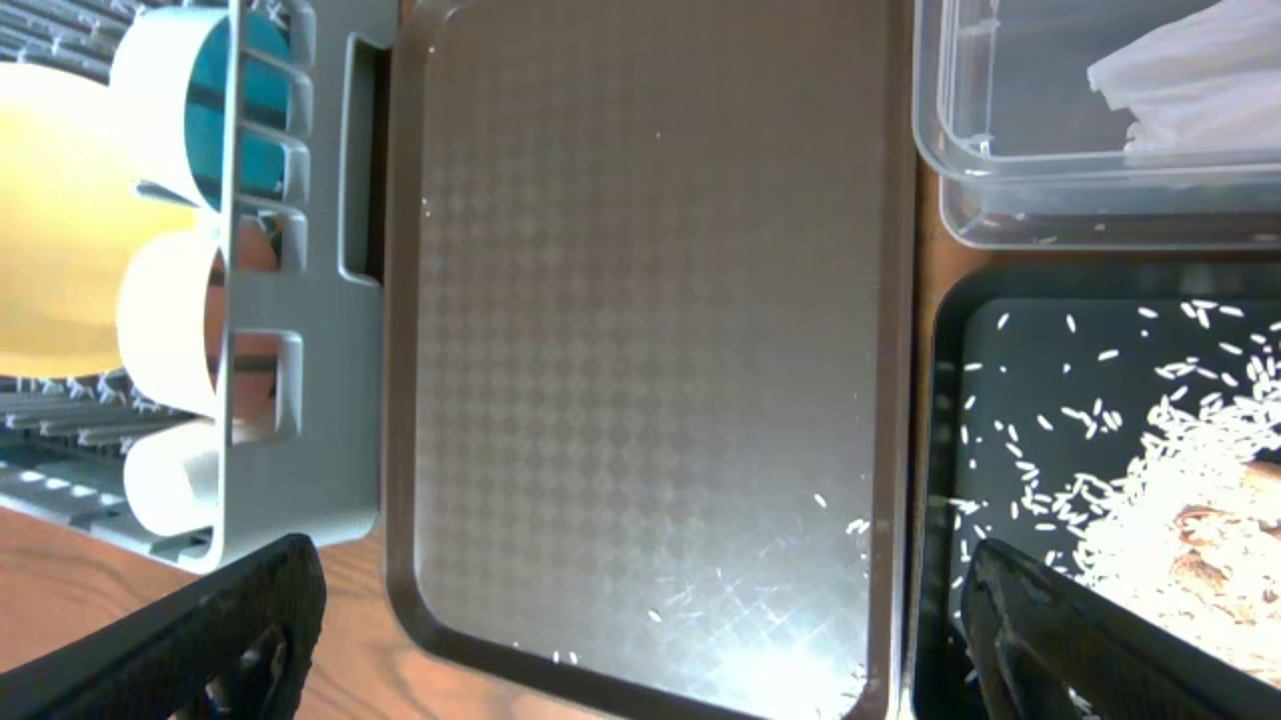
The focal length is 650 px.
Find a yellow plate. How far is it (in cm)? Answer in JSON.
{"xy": [77, 223], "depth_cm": 40.1}
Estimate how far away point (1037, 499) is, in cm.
25.4
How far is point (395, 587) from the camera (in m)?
0.408
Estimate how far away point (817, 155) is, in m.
0.293
